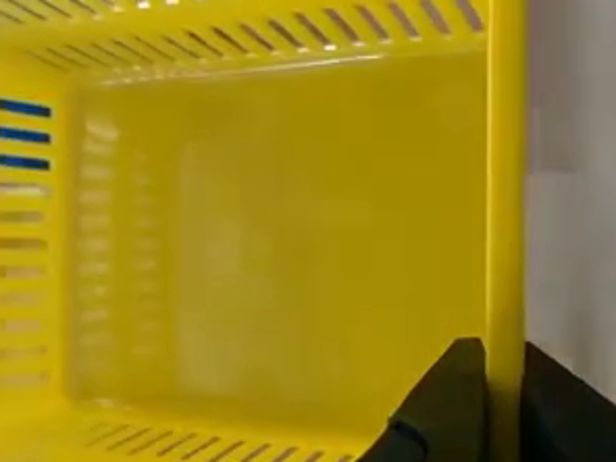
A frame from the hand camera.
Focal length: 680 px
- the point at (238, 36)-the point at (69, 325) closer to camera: point at (238, 36)
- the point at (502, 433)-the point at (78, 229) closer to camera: point at (502, 433)
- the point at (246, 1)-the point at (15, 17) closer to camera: point at (246, 1)
